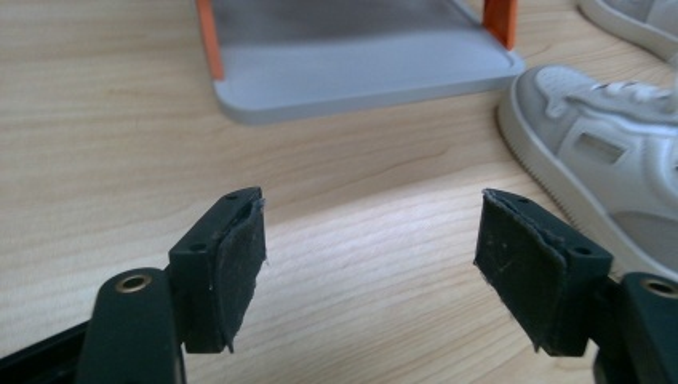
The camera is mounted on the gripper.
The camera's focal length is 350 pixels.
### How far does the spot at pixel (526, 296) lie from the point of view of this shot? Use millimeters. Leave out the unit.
74

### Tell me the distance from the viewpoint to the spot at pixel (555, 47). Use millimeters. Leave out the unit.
333

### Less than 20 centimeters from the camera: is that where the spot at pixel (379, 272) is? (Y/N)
Y.

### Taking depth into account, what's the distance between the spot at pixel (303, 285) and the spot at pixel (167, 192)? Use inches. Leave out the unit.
3.3

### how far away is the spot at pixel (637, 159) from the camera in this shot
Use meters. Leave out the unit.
0.166

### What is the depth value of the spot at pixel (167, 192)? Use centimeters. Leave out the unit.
17.7

